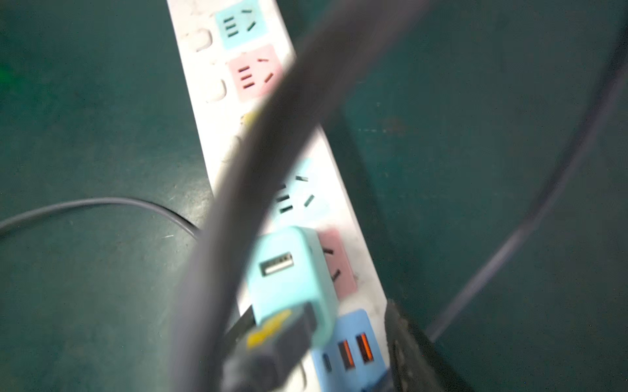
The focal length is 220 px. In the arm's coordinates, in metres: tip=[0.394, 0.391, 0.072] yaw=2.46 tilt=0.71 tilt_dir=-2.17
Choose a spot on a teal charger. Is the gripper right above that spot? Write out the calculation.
Teal charger: pixel (288, 279)
Where the gripper would land: (323, 316)
Error right in the picture ≈ -0.012 m
Error up in the picture ≈ 0.016 m
Picture right, in the arm's axes = (cos(yaw), sin(yaw)) = (cos(2.46), sin(2.46)) = (-0.777, 0.630)
Picture up, in the arm's axes = (-sin(yaw), cos(yaw)) = (-0.630, -0.777)
Move = error right × picture right + error up × picture up = -0.012 × (-0.777, 0.630) + 0.016 × (-0.630, -0.777) = (-0.001, -0.020) m
Goal = tip + move = (0.394, 0.391) + (-0.001, -0.020) = (0.393, 0.371) m
Distance to move = √((-0.001)² + (-0.020)²) = 0.02002 m
Lined up (within 0.02 m)? 0.02002 ≥ 0.02, so no
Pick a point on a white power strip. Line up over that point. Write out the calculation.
White power strip: pixel (217, 90)
Where the gripper would land: (323, 316)
Error right in the picture ≈ -0.074 m
Error up in the picture ≈ 0.123 m
Picture right, in the arm's axes = (cos(yaw), sin(yaw)) = (cos(2.46), sin(2.46)) = (-0.777, 0.630)
Picture up, in the arm's axes = (-sin(yaw), cos(yaw)) = (-0.630, -0.777)
Move = error right × picture right + error up × picture up = -0.074 × (-0.777, 0.630) + 0.123 × (-0.630, -0.777) = (-0.020, -0.142) m
Goal = tip + move = (0.394, 0.391) + (-0.020, -0.142) = (0.374, 0.249) m
Distance to move = √((-0.020)² + (-0.142)²) = 0.143 m
Lined up to begin with (within 0.02 m)? 0.143 ≥ 0.02, so no
